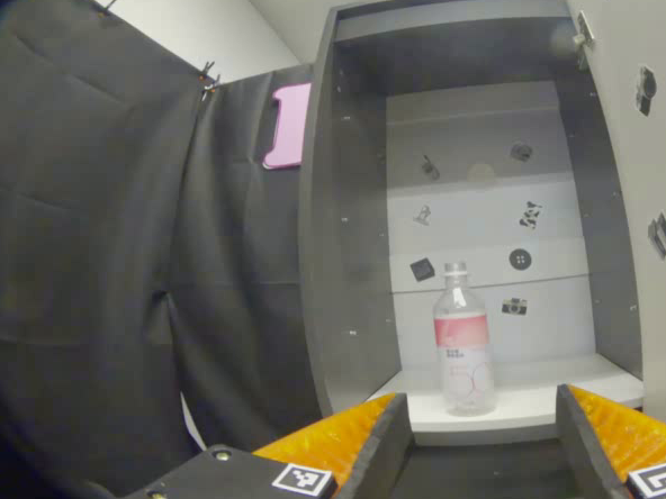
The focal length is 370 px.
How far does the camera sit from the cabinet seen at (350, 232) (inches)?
It's roughly 20.2 inches from the lens.
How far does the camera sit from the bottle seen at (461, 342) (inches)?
It's roughly 14.1 inches from the lens.
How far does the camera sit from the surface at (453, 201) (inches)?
It's roughly 25.2 inches from the lens.
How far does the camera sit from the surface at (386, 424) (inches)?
It's roughly 4.9 inches from the lens.
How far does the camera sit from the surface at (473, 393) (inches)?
It's roughly 13.7 inches from the lens.
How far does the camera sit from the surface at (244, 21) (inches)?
It's roughly 77.2 inches from the lens.
